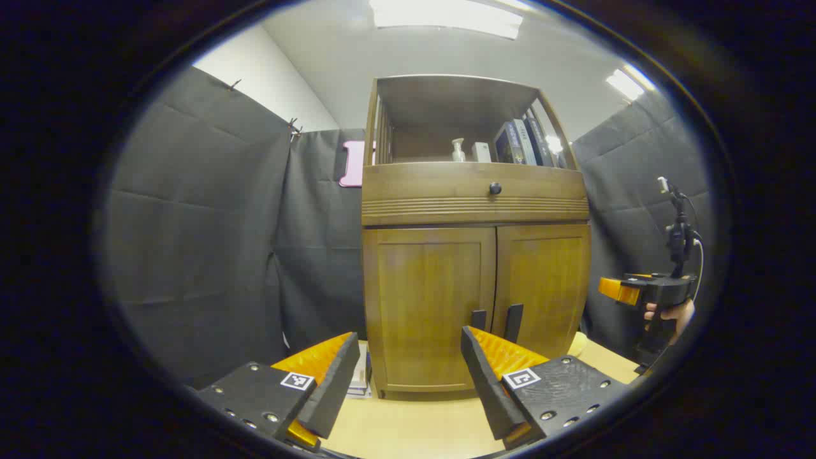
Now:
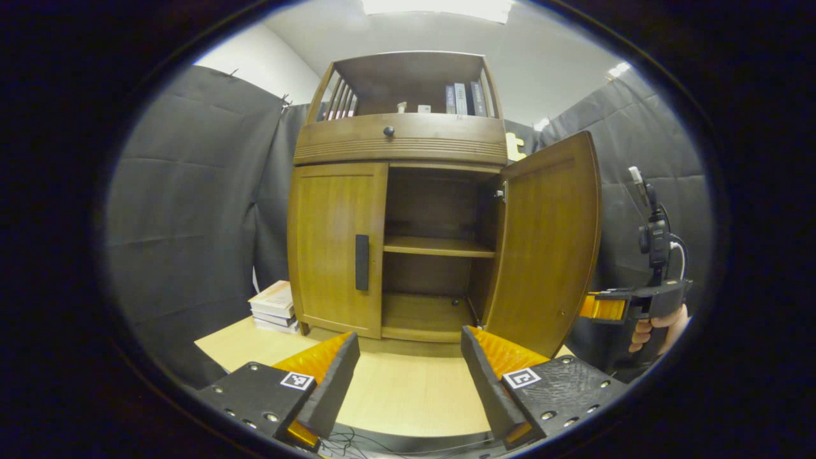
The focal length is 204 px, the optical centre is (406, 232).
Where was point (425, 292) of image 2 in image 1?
hidden
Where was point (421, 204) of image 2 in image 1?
hidden
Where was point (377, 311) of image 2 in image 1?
hidden
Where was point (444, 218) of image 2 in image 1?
hidden
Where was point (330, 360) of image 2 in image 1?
on the gripper
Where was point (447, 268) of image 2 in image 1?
hidden
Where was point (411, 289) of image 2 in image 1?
hidden
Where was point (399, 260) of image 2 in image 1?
hidden
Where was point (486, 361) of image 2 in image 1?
on the gripper
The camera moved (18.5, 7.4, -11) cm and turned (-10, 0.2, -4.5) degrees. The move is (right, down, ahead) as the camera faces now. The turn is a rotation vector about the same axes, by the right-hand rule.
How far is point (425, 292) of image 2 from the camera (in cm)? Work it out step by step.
Same point in image 1: hidden, so can't triangulate
Depth by eye ≈ 88.7 cm
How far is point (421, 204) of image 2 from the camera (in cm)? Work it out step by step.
Same point in image 1: hidden, so can't triangulate
Depth by eye ≈ 84.1 cm
